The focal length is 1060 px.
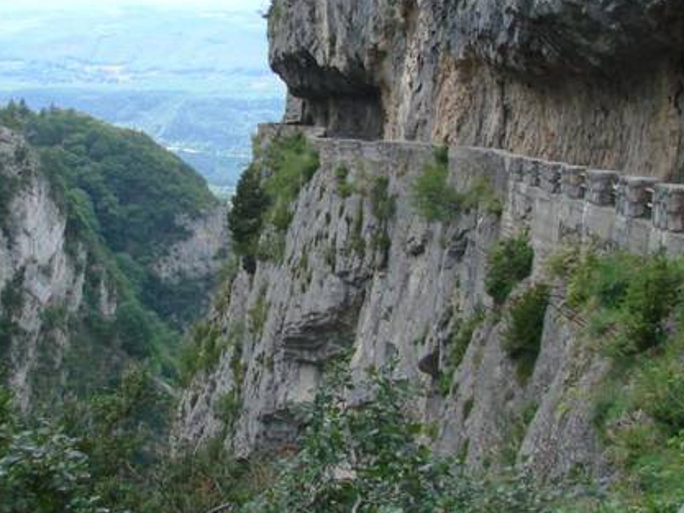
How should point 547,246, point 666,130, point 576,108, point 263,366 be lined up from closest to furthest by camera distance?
1. point 547,246
2. point 666,130
3. point 576,108
4. point 263,366

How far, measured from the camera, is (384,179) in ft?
70.1

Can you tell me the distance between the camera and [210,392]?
2961 cm

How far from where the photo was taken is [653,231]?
10.5 m

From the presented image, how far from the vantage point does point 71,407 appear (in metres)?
14.1

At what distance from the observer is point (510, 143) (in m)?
21.8

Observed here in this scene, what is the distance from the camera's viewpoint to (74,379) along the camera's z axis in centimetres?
7767

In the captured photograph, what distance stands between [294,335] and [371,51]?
9.95 metres

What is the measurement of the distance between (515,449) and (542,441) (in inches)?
16.5

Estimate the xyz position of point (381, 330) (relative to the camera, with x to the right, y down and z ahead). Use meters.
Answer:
(0.70, 1.34, 19.91)

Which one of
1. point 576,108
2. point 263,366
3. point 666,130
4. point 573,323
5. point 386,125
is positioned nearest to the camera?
point 573,323

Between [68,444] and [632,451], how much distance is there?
3.70 m

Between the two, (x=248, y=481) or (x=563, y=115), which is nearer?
(x=248, y=481)

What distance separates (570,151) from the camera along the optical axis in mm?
19416

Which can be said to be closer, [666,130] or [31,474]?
[31,474]

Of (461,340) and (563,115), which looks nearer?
(461,340)

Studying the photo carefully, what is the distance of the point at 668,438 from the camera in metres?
6.65

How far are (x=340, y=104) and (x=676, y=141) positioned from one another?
2077cm

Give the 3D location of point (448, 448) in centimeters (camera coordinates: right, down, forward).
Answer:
(133, 241, 1385)

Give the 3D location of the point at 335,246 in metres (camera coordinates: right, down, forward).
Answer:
(-0.16, -0.23, 23.09)

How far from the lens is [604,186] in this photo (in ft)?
39.3

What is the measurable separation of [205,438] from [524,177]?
15.1 metres

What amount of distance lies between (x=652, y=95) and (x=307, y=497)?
12277mm
